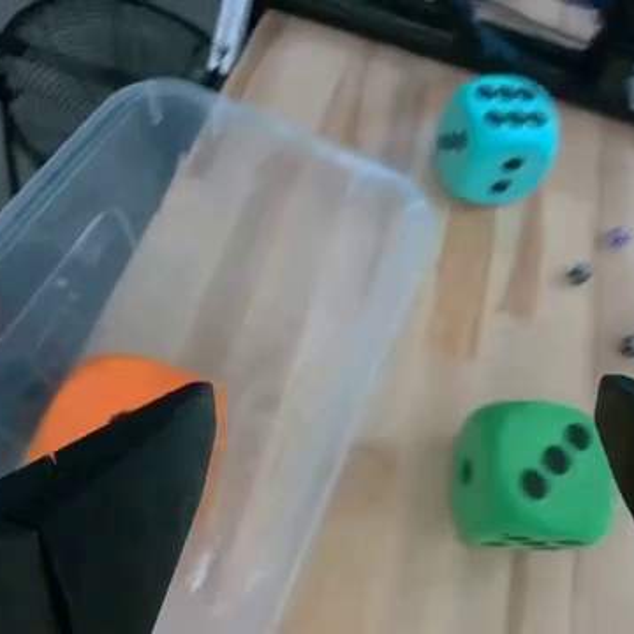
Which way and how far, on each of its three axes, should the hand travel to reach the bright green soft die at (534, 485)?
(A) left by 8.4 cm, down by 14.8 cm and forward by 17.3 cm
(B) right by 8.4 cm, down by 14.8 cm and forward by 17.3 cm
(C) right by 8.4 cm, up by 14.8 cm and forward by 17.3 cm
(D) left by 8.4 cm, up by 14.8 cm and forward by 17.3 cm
B
